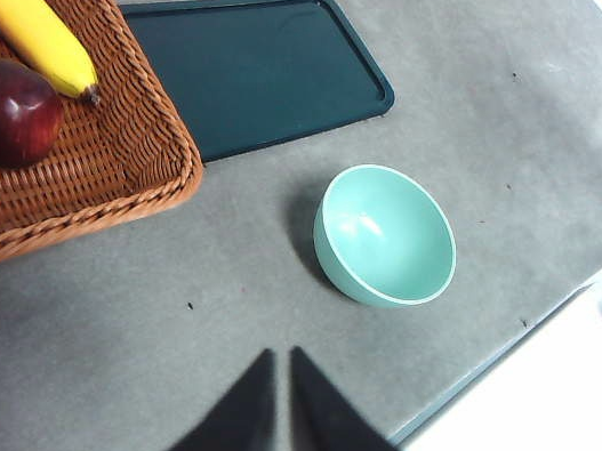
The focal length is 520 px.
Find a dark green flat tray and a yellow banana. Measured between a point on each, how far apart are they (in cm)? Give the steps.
Dark green flat tray: pixel (251, 67), depth ≈ 49.2 cm
Yellow banana: pixel (30, 22), depth ≈ 35.8 cm
Offset across the image ≈ 14.4 cm
Depth offset = 49.2 − 35.8 = 13.4 cm
Distance = √(offset across the image² + depth offset²) = √(14.4² + 13.4²) = 19.7 cm
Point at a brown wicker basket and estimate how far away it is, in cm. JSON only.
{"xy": [82, 179], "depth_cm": 36.7}
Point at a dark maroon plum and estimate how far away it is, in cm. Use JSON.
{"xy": [7, 111], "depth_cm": 30.4}
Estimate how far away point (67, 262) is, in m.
0.35
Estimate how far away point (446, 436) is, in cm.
40.5
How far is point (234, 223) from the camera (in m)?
0.41
